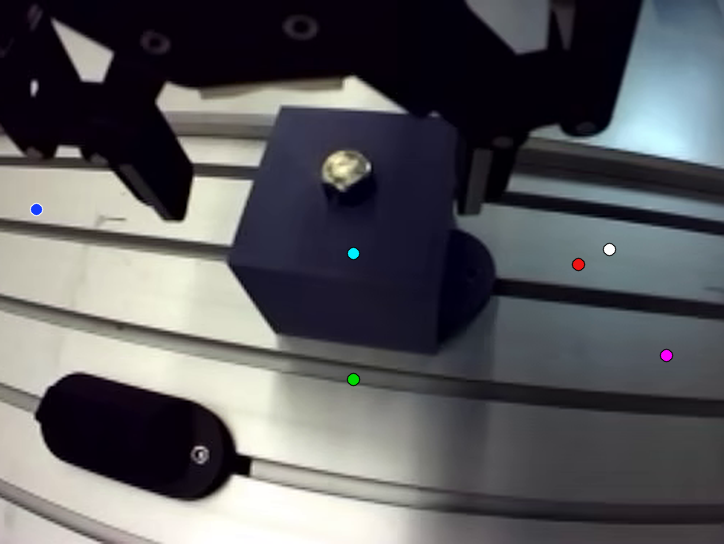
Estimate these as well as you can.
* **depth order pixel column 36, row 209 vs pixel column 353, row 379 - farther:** pixel column 36, row 209
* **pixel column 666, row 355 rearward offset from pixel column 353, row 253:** 4 cm
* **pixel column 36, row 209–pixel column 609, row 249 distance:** 33 cm
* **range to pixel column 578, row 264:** 25 cm
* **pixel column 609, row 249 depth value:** 25 cm
